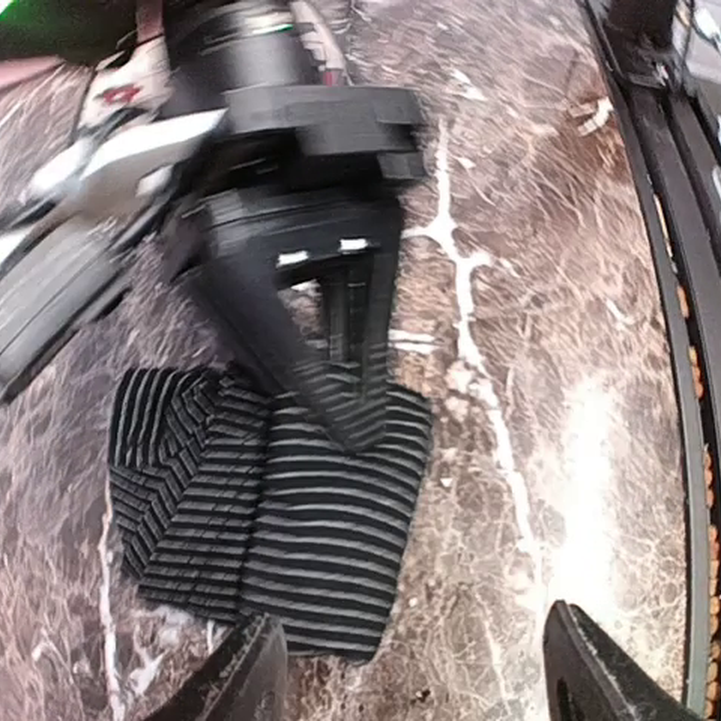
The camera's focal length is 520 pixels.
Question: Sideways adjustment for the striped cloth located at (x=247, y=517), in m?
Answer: left 0.055

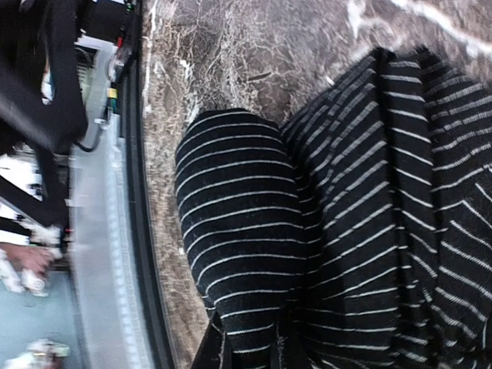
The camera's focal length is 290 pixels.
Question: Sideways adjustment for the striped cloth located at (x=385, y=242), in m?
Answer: right 0.036

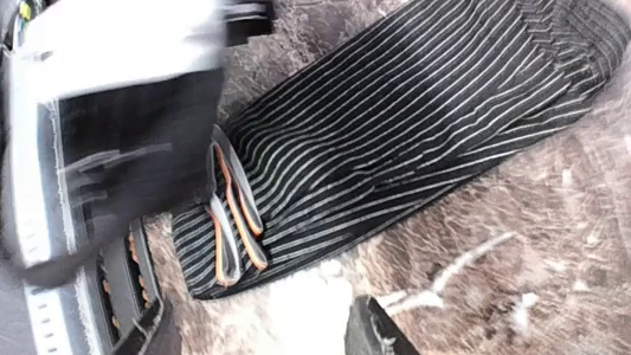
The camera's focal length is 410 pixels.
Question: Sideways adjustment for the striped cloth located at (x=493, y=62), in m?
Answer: right 0.112

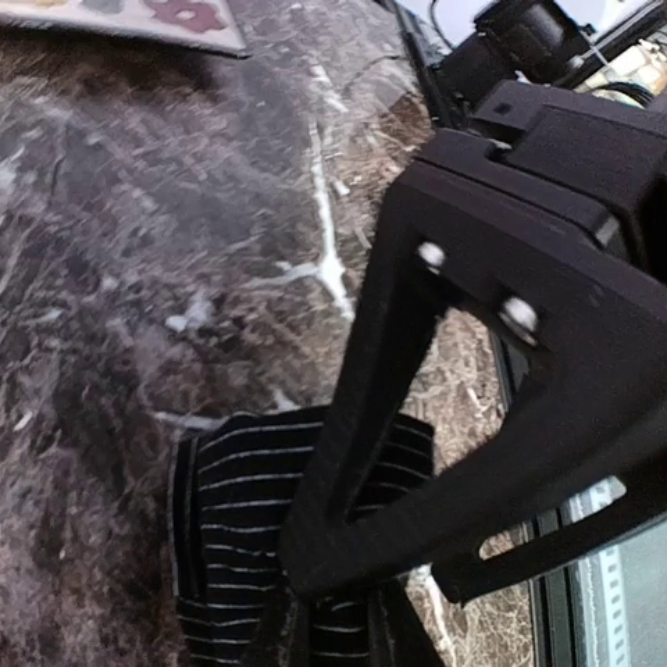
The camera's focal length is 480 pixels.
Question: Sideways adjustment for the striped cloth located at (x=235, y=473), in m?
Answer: left 0.024

